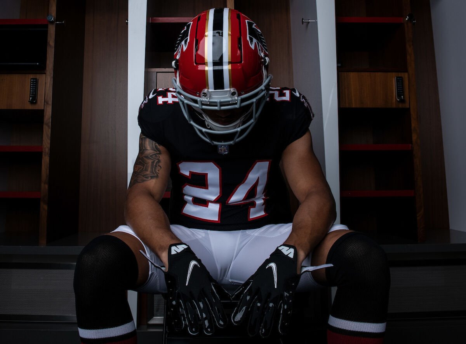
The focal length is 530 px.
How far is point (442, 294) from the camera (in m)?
1.887
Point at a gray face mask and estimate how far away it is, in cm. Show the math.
Location: (223, 104)
Endpoints: (183, 114), (261, 108)
Size in the image = √((261 − 183)² + (114 − 108)²) = 78 px
Actual size ≈ 19.8 cm
Depth = focal length × actual size ÷ size in the image = 530 × 19.8 ÷ 78 = 134.5 cm
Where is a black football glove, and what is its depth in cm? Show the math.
Location: (270, 293)
Endpoints: (248, 333), (295, 247)
Size in the image = √((295 − 248)² + (333 − 247)²) = 98 px
Actual size ≈ 20.4 cm
Depth = focal length × actual size ÷ size in the image = 530 × 20.4 ÷ 98 = 110.3 cm
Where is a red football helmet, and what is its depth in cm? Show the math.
Location: (221, 73)
Endpoints: (219, 8), (223, 144)
Size in the image = √((223 − 219)² + (144 − 8)²) = 136 px
Actual size ≈ 34.1 cm
Depth = focal length × actual size ÷ size in the image = 530 × 34.1 ÷ 136 = 132.9 cm
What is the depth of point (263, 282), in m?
1.094
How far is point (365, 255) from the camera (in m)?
1.116
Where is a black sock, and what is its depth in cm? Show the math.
Location: (358, 290)
Endpoints: (357, 232), (358, 342)
Size in the image = √((358 − 357)² + (342 − 232)²) = 110 px
Actual size ≈ 23.1 cm
Depth = focal length × actual size ÷ size in the image = 530 × 23.1 ÷ 110 = 111.3 cm
